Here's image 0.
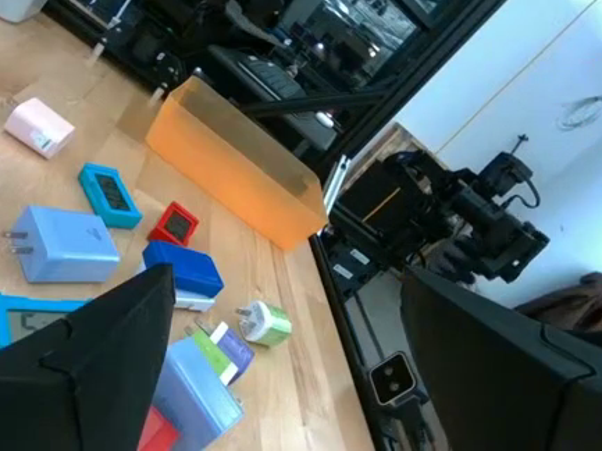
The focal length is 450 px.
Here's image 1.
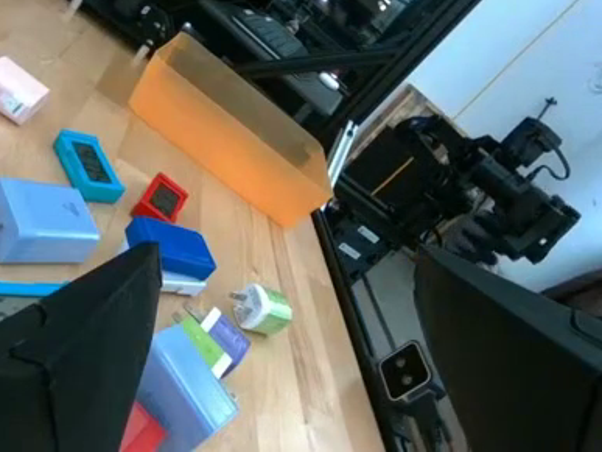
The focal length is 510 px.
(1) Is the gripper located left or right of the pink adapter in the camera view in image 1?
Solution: Right.
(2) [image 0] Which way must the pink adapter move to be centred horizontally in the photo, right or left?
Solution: Right.
